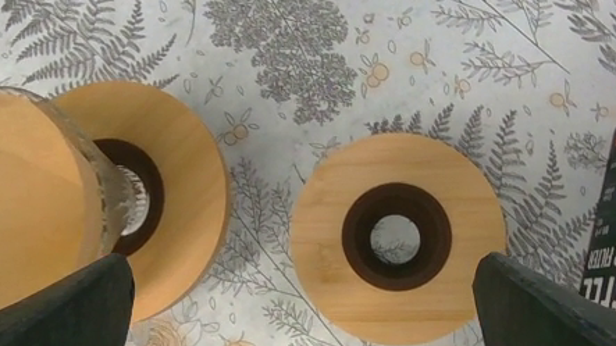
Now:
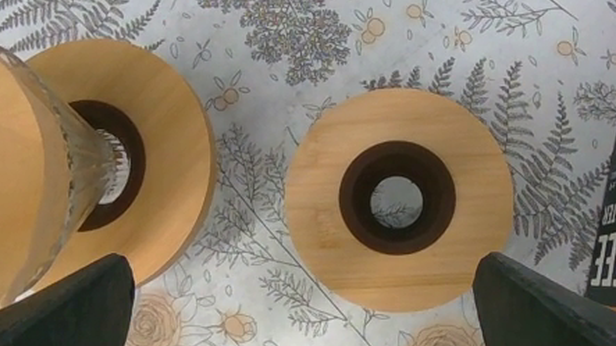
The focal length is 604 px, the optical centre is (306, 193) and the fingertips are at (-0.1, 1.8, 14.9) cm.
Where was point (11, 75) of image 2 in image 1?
[53, 125]
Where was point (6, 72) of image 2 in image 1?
[48, 122]
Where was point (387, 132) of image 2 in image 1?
[389, 174]
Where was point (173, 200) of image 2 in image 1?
[189, 235]
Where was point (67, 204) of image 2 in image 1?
[100, 245]
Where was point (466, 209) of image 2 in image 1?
[461, 250]
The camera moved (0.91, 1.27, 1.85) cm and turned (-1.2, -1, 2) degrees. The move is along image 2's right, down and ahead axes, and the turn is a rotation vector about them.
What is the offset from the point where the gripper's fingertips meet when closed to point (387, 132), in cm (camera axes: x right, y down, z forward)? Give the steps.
Same point in image 1: (389, 174)
Lens distortion: small
With the camera's turn undone = (389, 174) rotated by (1.2, 1, -2) degrees = (399, 158)
Parallax in y = 158 − 132 = 26 px
Pixels from centre = 158 − 193 = -35 px
Depth = (focal length × move down − pixels from centre × move ahead) / parallax = (604 × 1.27 − (-35) × 1.85) / 26 = (767.08 − (-64.75)) / 26 = 831.83 / 26 = 32.0 cm
Right of the camera = (x − centre x) × depth / focal length = (387 − 306) × 32.0 / 604 = 4.3 cm
Down from the camera = (y − centre y) × depth / focal length = (132 − 193) × 32.0 / 604 = -3.2 cm
From the fingertips = (right, down, depth) − fingertips = (4.3, -3.2, 32.0) − (-0.1, 1.8, 14.9) = (4.4, -5.0, 17.1) cm
Is that point where the fingertips would close? no
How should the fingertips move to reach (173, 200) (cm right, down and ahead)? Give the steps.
Same point in image 1: (189, 235)
Lens distortion: small
With the camera's turn undone = (189, 235) rotated by (1.2, 1, -2) degrees = (201, 226)
Parallax in x = 201 − 173 = 28 px
Pixels from centre = 201 − 306 = -105 px
Depth = (focal length × move right − pixels from centre × move ahead) / parallax = (604 × 0.91 − (-105) × 1.85) / 28 = (549.64 − (-194.25)) / 28 = 743.89 / 28 = 26.6 cm
Right of the camera = (x − centre x) × depth / focal length = (173 − 306) × 26.6 / 604 = -5.9 cm
Down from the camera = (y − centre y) × depth / focal length = (200 − 193) × 26.6 / 604 = 0.3 cm
From the fingertips = (right, down, depth) − fingertips = (-5.9, 0.3, 26.6) − (-0.1, 1.8, 14.9) = (-5.8, -1.5, 11.7) cm
Is that point where the fingertips would close? no
